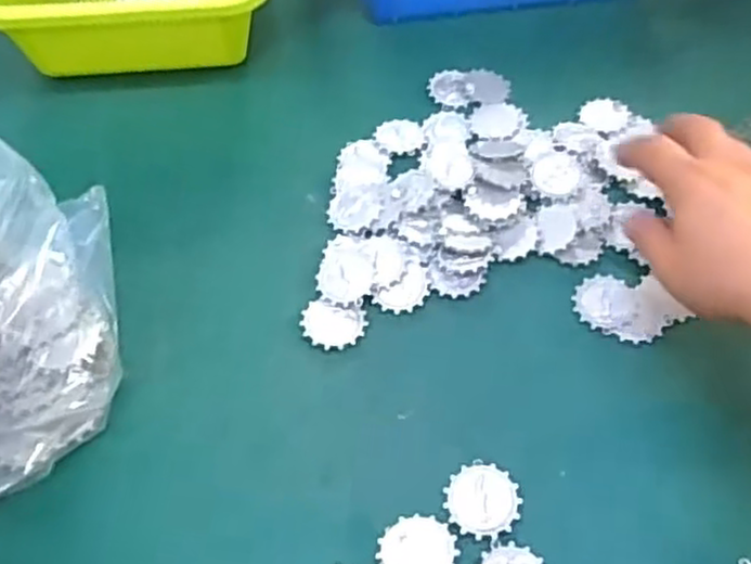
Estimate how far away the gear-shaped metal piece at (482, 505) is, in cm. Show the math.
Opposite edges: (444, 501), (522, 501)
Actual size ≈ 3.6 cm
Apparent size = 522 - 444 = 78 px
Focal length ≈ 770 px
Depth = focal length * actual size / apparent size = 770 * 3.6 / 78 = 35.5 cm
